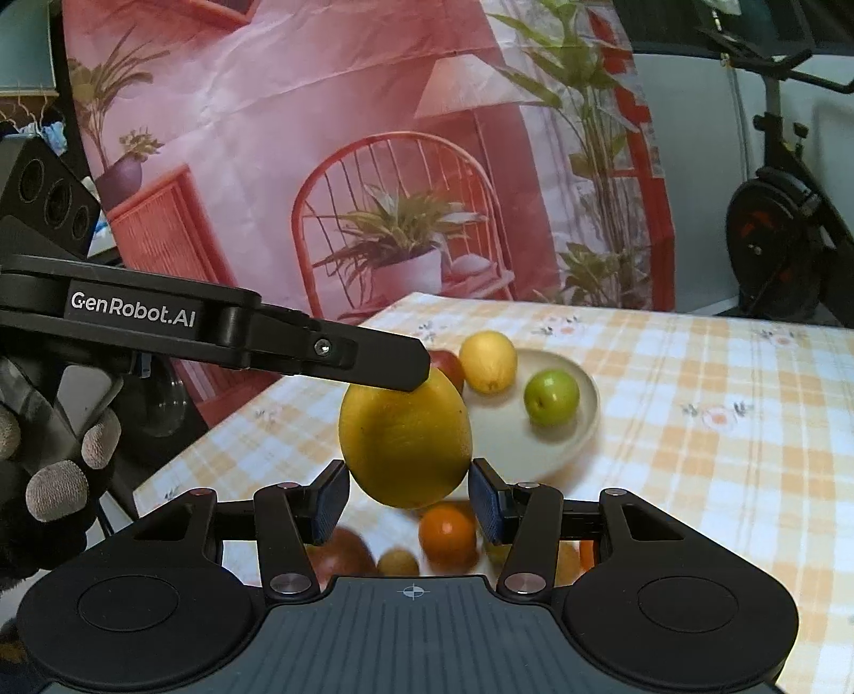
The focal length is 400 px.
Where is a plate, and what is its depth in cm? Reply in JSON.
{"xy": [523, 451], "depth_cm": 29.5}
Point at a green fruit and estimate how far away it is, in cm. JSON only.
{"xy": [553, 394], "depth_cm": 28.7}
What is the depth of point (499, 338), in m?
0.358
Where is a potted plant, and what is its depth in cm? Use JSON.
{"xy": [398, 239], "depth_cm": 73.1}
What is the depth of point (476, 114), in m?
0.652
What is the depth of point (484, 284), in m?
0.808
